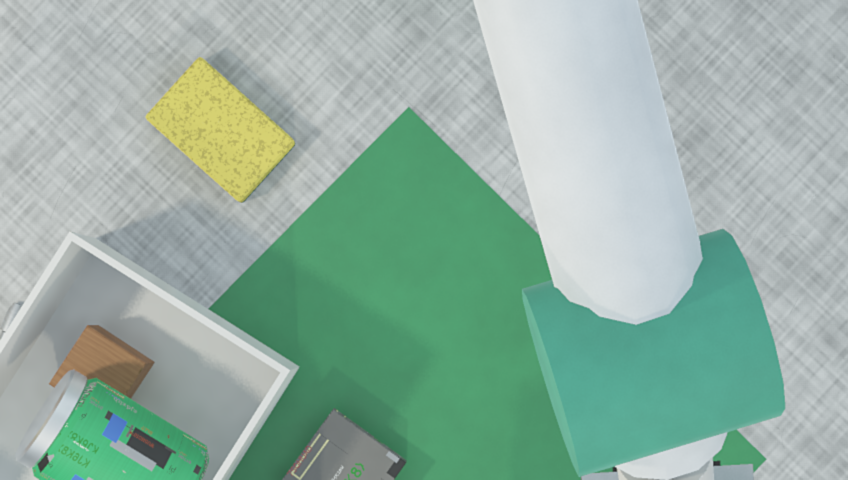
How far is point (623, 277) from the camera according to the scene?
1057 millimetres

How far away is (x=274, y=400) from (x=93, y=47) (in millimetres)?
336

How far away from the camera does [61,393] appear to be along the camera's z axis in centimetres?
152.4

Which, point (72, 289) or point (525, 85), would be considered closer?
point (525, 85)

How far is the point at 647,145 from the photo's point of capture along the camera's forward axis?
41.17 inches

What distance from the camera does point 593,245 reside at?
3.464 ft

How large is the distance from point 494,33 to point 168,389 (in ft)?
2.325

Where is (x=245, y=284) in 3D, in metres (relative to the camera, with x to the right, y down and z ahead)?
(-0.147, 0.037, 1.668)

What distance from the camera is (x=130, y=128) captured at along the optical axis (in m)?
1.673

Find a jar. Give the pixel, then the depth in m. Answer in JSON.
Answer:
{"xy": [106, 438], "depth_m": 1.521}

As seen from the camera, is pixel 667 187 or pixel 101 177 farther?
pixel 101 177

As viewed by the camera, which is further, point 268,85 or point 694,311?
point 268,85

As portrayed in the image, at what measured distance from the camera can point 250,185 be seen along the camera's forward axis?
164.4 centimetres

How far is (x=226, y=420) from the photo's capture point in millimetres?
1660

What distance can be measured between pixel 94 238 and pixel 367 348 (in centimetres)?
24.2

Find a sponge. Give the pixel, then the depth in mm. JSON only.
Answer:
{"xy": [220, 130], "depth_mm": 1646}

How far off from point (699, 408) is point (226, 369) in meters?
0.667

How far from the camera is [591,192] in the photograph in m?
1.045

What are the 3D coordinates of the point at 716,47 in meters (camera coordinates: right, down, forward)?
(0.243, -0.160, 1.677)
